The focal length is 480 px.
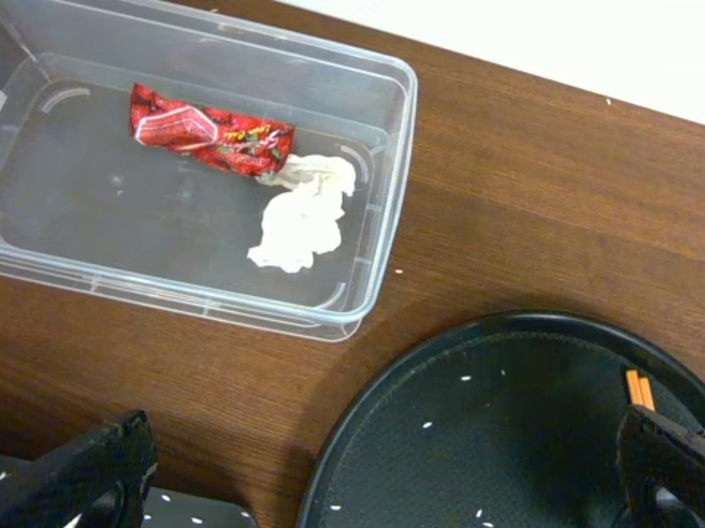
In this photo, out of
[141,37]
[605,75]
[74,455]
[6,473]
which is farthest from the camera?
[605,75]

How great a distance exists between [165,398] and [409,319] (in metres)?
0.190

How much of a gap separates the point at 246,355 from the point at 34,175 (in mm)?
226

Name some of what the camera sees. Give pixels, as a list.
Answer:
- clear tub [388,206]

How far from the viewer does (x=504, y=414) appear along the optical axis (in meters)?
0.358

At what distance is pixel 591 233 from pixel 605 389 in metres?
0.136

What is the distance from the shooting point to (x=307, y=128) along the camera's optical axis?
41.9 centimetres

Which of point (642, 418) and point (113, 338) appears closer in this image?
point (642, 418)

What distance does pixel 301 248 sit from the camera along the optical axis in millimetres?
370

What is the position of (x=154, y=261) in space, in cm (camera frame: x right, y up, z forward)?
(-15.3, 0.2, 38.4)

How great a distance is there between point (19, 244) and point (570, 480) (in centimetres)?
45.8

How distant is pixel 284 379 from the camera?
0.363 meters

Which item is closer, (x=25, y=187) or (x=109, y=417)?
(x=109, y=417)

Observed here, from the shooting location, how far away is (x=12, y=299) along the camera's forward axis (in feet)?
1.222

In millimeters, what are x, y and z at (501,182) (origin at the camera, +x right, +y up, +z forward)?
(135, 74, 423)

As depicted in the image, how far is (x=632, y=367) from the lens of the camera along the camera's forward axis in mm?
370

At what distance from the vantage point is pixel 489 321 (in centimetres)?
36.6

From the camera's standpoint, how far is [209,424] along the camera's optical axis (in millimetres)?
352
